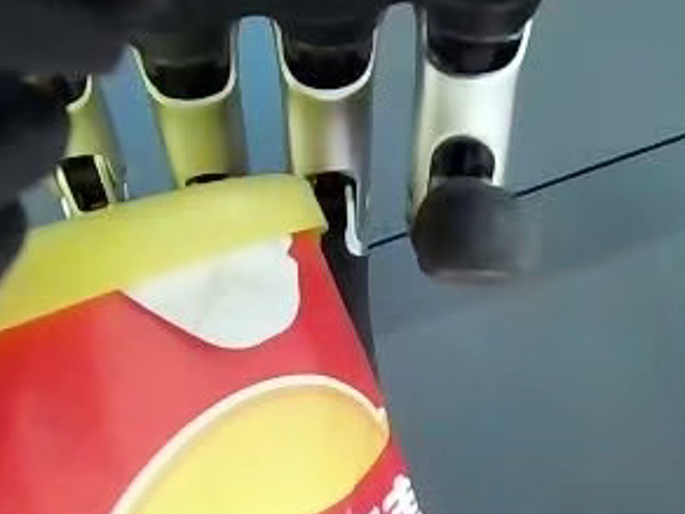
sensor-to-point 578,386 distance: 12.3 inches
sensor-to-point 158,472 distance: 3.2 inches
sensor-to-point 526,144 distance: 12.3 inches
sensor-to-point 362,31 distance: 4.5 inches
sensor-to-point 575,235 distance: 12.2 inches
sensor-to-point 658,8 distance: 11.9 inches
